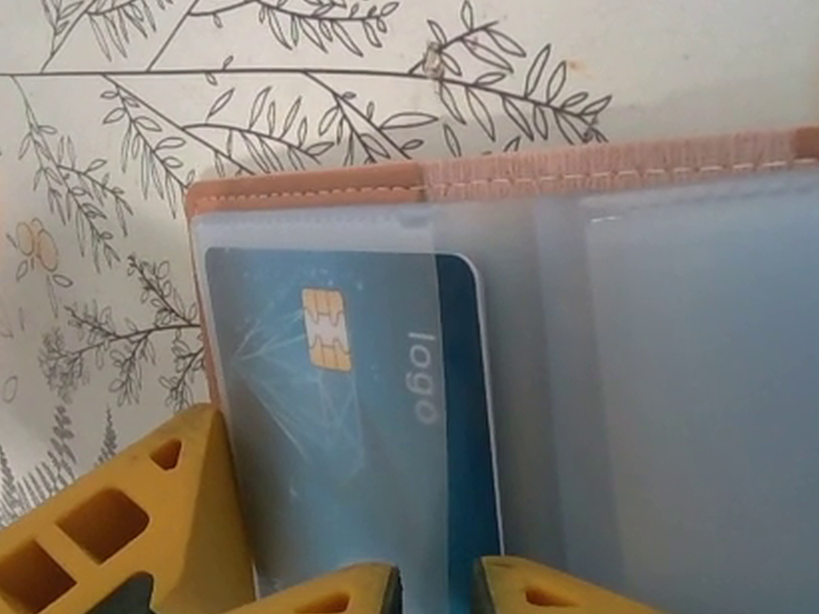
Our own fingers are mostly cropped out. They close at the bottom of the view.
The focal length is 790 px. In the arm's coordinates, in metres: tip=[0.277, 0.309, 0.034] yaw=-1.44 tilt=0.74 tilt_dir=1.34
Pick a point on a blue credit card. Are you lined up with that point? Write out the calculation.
Blue credit card: at (363, 415)
Where the gripper would land, going straight down: (474, 574)
Error right in the image ≈ -0.018 m
Error up in the image ≈ 0.017 m
Image right, in the arm's axes = (cos(yaw), sin(yaw)) = (cos(-1.44), sin(-1.44)) = (0.130, -0.991)
Image up, in the arm's axes = (-sin(yaw), cos(yaw)) = (0.991, 0.130)
Move = error right × image right + error up × image up = -0.018 × (0.130, -0.991) + 0.017 × (0.991, 0.130) = (0.015, 0.020) m
New position = tip + move = (0.277, 0.309) + (0.015, 0.020) = (0.292, 0.329) m
Distance to move = √(0.015² + 0.020²) = 0.025 m
Lined up (within 0.02 m)? 0.025 ≥ 0.02, so no
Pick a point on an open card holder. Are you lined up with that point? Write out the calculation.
Open card holder: at (592, 168)
Where the gripper would land, going straight down: (474, 574)
Error right in the image ≈ 0.011 m
Error up in the image ≈ 0.050 m
Image right, in the arm's axes = (cos(yaw), sin(yaw)) = (cos(-1.44), sin(-1.44)) = (0.130, -0.991)
Image up, in the arm's axes = (-sin(yaw), cos(yaw)) = (0.991, 0.130)
Move = error right × image right + error up × image up = 0.011 × (0.130, -0.991) + 0.050 × (0.991, 0.130) = (0.051, -0.004) m
New position = tip + move = (0.277, 0.309) + (0.051, -0.004) = (0.328, 0.305) m
Distance to move = √(0.051² + (-0.004)²) = 0.051 m
Lined up (within 0.02 m)? 0.051 ≥ 0.02, so no
